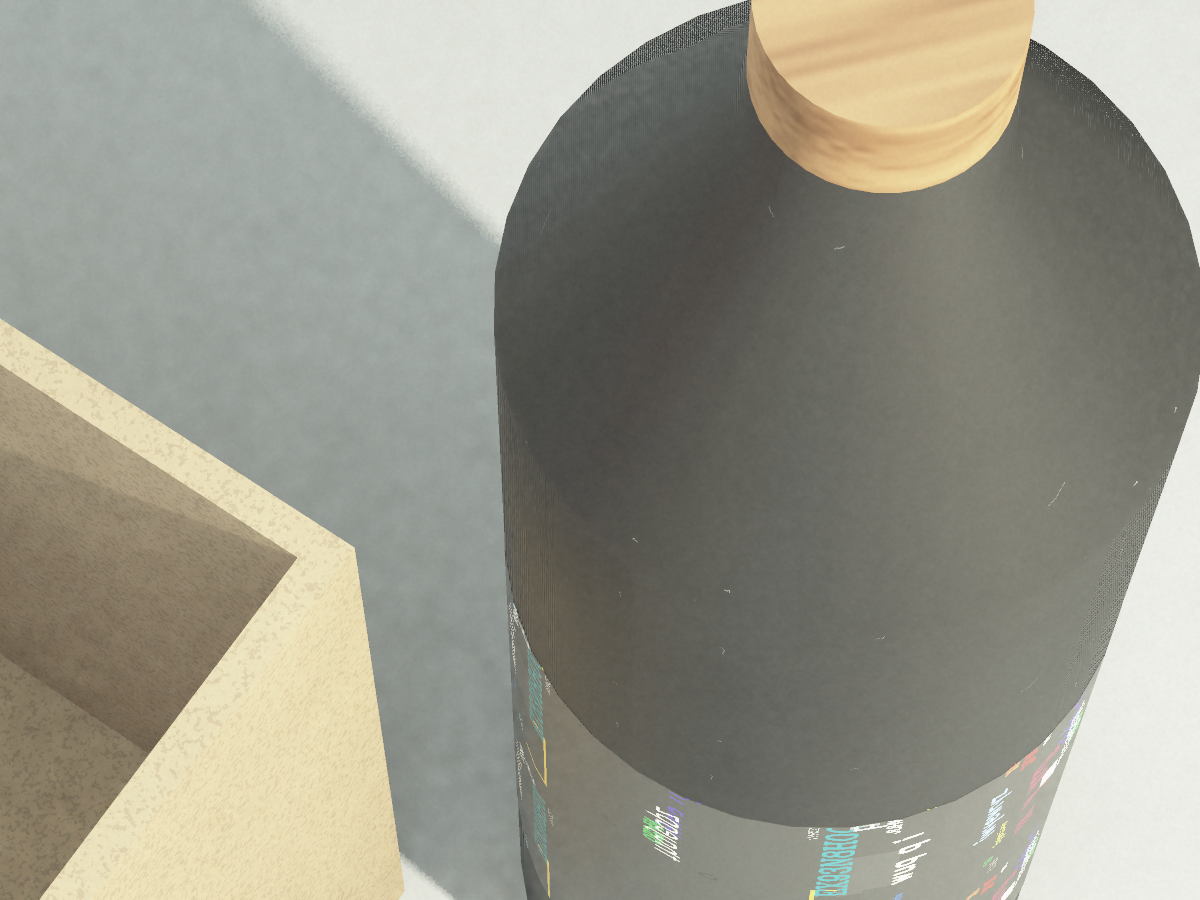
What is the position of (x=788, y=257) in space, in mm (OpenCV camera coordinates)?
(21, -21, 458)

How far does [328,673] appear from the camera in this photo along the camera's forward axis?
23.18 inches

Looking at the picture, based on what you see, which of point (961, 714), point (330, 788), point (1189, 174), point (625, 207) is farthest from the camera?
point (1189, 174)

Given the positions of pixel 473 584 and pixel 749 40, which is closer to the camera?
pixel 749 40

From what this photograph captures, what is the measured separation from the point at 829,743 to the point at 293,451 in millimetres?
241

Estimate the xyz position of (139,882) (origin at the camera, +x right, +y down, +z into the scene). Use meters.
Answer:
(-0.063, 0.059, 0.561)

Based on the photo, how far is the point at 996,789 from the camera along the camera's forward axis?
0.57m

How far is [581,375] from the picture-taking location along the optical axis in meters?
0.49

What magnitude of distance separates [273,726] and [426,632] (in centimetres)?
16.1

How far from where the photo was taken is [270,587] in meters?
0.58

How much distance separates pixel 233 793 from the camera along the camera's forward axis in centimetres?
57.9

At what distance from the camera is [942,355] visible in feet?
1.53

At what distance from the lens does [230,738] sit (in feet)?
1.84

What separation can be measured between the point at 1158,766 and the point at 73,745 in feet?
0.63

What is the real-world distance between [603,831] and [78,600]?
10.6 cm

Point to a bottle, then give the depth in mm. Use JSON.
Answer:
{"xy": [826, 449], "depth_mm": 474}

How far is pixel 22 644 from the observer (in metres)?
0.72

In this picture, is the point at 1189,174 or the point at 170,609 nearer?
the point at 170,609
